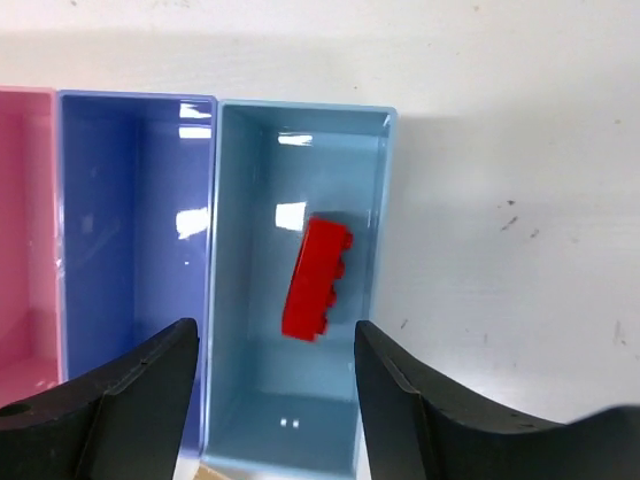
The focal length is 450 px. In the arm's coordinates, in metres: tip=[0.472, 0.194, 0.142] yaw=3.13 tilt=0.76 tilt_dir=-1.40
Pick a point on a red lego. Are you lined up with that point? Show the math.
Red lego: pixel (318, 266)
Spot straight below the gripper: (309, 289)
Offset right in the picture ≈ 0.005 m
Offset up in the picture ≈ 0.012 m
Picture right, in the arm's axes = (cos(yaw), sin(yaw)) = (cos(3.13), sin(3.13)) = (-1.000, 0.012)
Picture up, in the arm's axes = (-sin(yaw), cos(yaw)) = (-0.012, -1.000)
Move = offset right * picture right + offset up * picture up = 0.005 * (-1.000, 0.012) + 0.012 * (-0.012, -1.000) = (-0.005, -0.012) m
Goal = tip + move = (0.472, 0.194) + (-0.005, -0.012) = (0.467, 0.182) m
Distance to move = sqrt((-0.005)^2 + (-0.012)^2) = 0.013 m
Lined up (within 0.02 m)? 0.013 < 0.02, so yes
